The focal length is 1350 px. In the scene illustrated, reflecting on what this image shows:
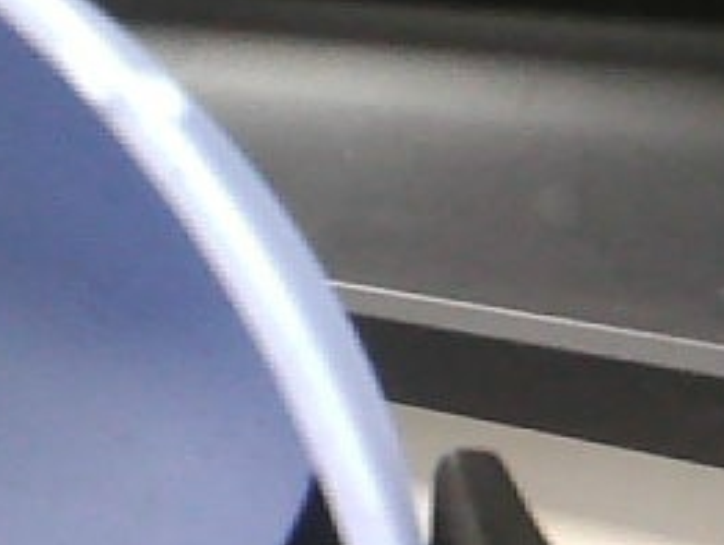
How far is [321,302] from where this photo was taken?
10.3cm

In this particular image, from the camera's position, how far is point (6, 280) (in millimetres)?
150

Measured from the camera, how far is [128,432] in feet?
0.50

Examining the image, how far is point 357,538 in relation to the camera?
9.0 centimetres

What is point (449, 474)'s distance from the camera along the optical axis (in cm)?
11.1

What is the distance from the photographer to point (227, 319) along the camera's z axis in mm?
138

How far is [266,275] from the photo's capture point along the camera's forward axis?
0.09 m

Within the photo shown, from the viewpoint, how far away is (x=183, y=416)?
148mm

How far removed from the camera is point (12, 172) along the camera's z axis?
0.463 feet
